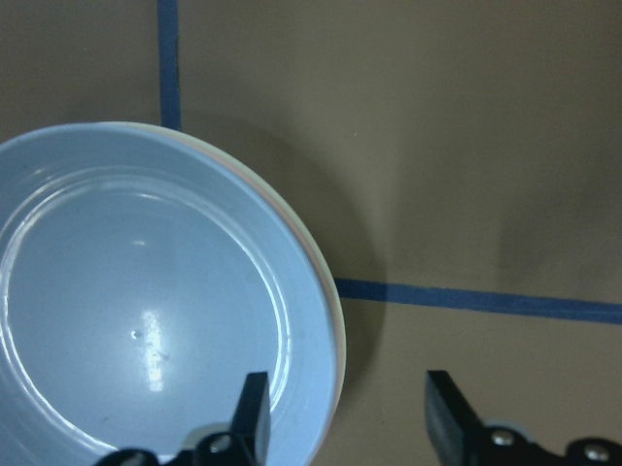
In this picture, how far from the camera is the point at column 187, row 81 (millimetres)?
I'd estimate 211 millimetres.
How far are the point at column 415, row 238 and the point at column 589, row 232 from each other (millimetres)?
Looks like 74 millimetres.
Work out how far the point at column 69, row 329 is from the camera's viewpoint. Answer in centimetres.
Estimated at 24.0 centimetres.
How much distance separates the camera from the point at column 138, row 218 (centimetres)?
Looks like 22.0 centimetres.
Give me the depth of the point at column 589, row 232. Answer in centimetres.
19.6 centimetres.
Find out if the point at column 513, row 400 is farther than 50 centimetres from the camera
No
